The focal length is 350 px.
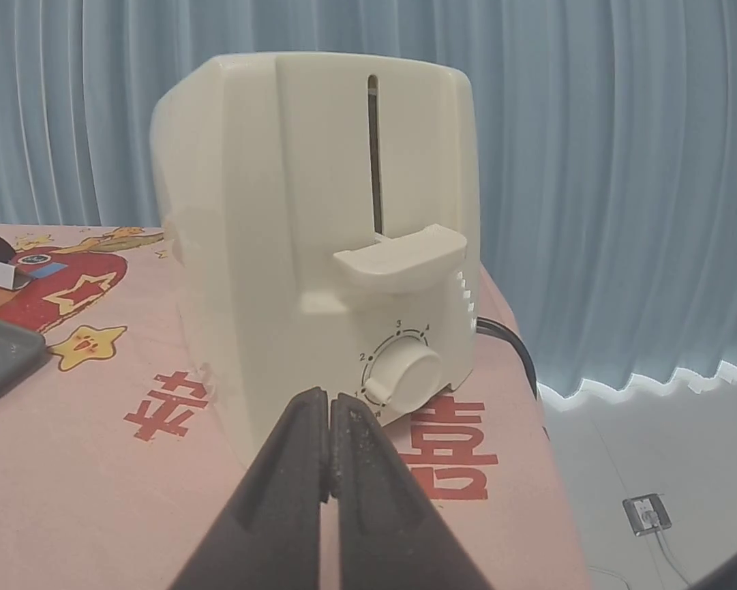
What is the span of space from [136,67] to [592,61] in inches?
51.39

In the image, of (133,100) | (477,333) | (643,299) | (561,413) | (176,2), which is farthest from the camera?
(561,413)

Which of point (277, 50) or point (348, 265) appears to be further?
point (277, 50)

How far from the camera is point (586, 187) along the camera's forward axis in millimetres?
865

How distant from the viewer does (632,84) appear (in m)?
0.712

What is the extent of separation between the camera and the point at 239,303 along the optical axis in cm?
10.5

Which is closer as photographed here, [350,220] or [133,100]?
[350,220]

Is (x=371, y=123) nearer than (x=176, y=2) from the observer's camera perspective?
Yes

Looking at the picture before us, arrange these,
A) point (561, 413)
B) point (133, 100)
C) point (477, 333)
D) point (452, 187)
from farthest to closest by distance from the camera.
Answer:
point (561, 413) → point (133, 100) → point (477, 333) → point (452, 187)

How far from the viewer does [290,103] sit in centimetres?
9.1

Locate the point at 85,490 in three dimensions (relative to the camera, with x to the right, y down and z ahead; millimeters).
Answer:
(-118, 93, 122)

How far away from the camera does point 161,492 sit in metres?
0.130

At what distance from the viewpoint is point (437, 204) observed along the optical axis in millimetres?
140

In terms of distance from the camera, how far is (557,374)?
45.40 inches

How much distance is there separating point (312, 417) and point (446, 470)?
9.3 centimetres

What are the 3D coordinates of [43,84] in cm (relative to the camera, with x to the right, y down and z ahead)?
(-116.3, -69.1, 79.8)

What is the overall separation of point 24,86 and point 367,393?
66.27 inches

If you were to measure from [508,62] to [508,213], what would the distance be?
0.401 meters

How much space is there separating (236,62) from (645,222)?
3.819ft

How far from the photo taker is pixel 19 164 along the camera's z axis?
3.324ft

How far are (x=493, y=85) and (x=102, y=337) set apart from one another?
933 mm

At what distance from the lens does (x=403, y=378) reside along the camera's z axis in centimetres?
13.2

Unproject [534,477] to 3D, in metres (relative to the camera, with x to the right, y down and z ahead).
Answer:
(0.070, 0.079, 0.141)
